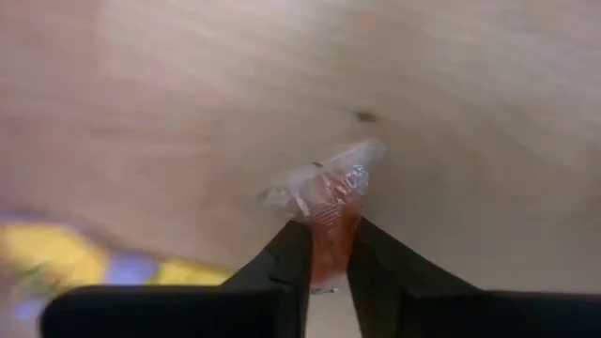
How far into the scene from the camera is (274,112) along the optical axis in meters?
0.103

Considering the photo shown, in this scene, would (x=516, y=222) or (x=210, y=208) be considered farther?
(x=210, y=208)

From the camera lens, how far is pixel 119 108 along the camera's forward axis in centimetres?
11.3

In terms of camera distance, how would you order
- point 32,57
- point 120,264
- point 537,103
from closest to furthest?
point 537,103 → point 32,57 → point 120,264

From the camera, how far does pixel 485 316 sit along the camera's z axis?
0.038 m

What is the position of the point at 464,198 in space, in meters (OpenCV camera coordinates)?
(0.055, 0.009, 0.103)

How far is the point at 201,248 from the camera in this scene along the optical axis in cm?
13.4

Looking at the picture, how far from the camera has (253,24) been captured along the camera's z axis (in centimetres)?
9.3

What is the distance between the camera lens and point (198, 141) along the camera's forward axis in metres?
0.113

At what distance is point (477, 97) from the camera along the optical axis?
89 millimetres

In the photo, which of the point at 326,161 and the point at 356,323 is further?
the point at 356,323

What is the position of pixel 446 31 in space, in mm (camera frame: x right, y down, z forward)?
(40, -39, 84)

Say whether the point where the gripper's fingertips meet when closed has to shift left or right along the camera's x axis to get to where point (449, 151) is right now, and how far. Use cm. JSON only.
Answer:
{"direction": "right", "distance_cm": 3.7}

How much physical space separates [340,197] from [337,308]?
61mm

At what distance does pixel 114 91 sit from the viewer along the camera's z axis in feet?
0.364

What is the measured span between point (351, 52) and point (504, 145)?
2.18 inches

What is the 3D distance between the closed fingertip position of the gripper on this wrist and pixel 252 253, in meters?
0.042

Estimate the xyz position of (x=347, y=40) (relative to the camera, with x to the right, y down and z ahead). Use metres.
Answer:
(0.013, -0.038, 0.090)

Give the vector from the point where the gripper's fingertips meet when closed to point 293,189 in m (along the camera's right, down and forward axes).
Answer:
(-0.014, -0.012, 0.002)

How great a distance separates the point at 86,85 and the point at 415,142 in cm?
12.0

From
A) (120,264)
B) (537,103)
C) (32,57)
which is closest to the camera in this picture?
(537,103)

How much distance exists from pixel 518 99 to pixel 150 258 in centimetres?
15.6

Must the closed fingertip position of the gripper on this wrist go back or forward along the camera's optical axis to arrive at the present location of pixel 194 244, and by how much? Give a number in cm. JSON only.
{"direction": "forward", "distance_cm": 2.5}

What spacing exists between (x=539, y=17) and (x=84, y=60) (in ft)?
0.471

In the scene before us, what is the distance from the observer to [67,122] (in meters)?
0.120

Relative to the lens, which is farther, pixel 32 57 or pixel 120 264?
pixel 120 264

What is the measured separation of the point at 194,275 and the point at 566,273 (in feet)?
0.475
